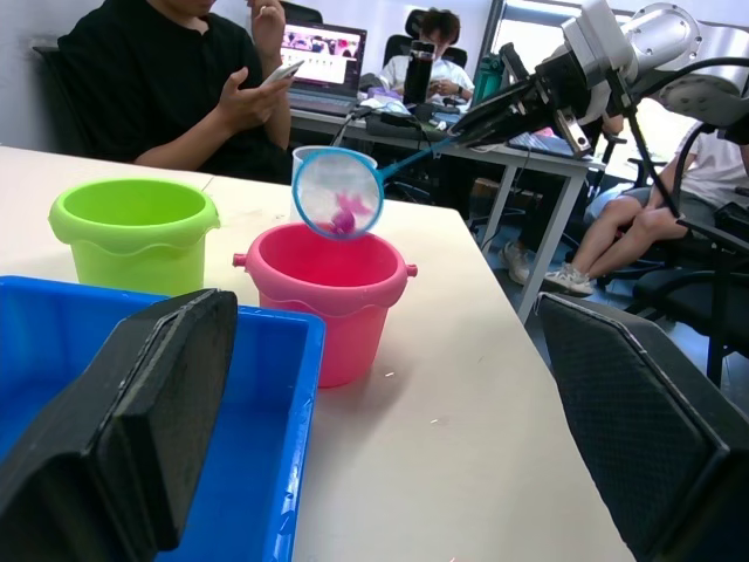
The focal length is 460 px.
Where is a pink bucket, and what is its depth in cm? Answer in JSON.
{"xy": [329, 289], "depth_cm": 27.0}
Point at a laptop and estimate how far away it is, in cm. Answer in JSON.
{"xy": [331, 49], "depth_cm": 133.4}
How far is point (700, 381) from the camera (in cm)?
6.4
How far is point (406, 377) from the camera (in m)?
0.345
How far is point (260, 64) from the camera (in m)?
1.013
